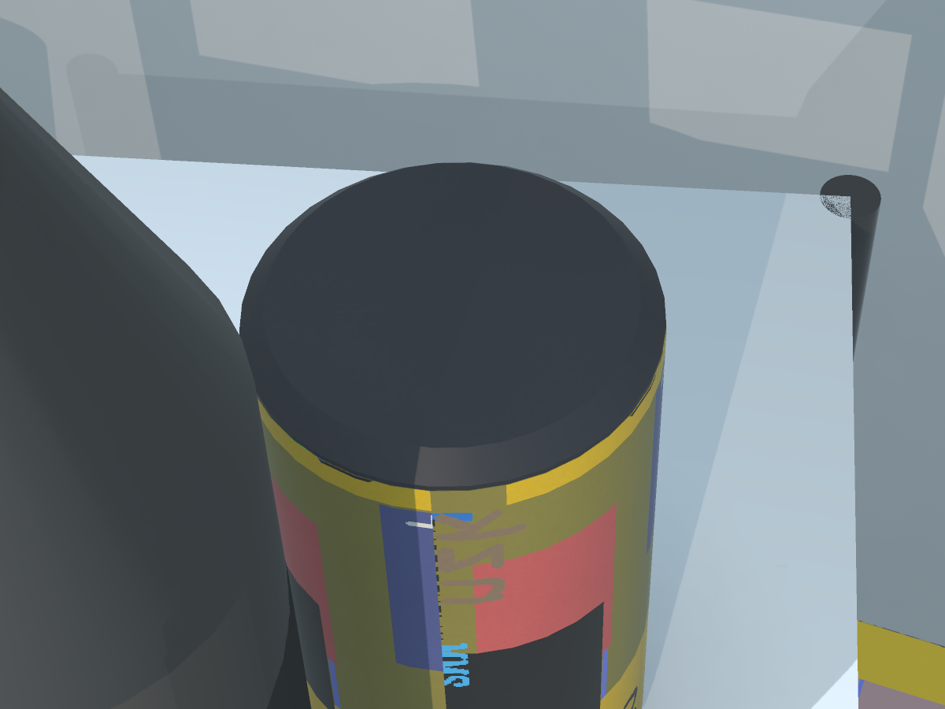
What's the front-to-back distance from the can at 462,439 to the spot at 557,176, relative to the camera? Answer: Approx. 727 millimetres
What's the front-to-back distance from the spot at 125,532 to the spot at 351,685, relative to the camera? Answer: Approx. 154 millimetres
What's the front-to-back distance from the spot at 594,556 to the spot at 839,262, relative to the camera? Answer: Approx. 156 millimetres
What distance is there between the spot at 551,229 and the can at 462,439? Answer: Approx. 44 millimetres
